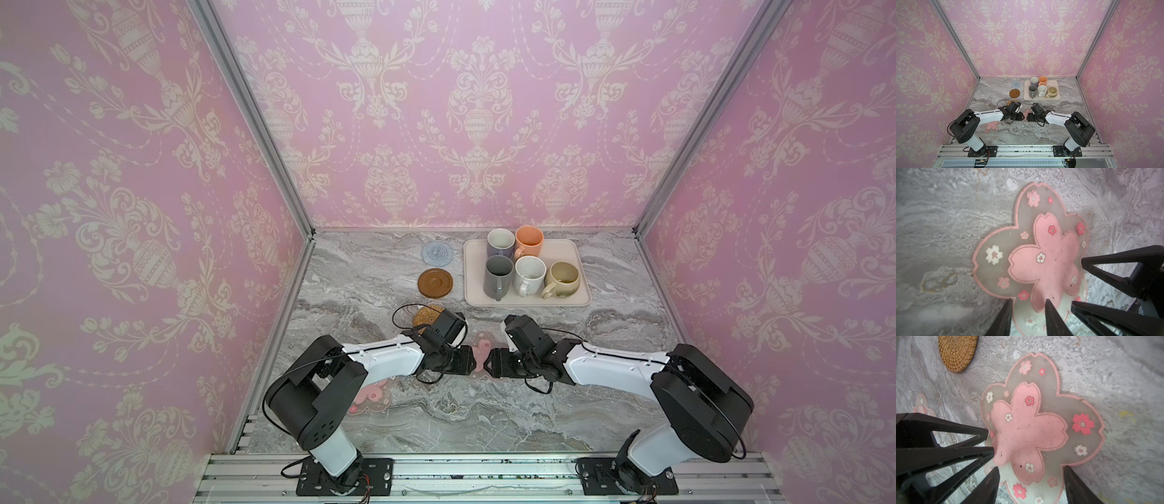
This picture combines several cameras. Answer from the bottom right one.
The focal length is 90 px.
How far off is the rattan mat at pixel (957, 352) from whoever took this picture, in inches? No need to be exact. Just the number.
6

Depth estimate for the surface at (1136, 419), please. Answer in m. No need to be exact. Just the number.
0.07

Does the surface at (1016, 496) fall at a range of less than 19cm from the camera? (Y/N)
Y.

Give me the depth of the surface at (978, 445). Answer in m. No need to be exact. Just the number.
0.16

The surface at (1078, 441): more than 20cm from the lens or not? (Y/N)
N.

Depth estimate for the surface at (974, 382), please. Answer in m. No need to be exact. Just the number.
0.15

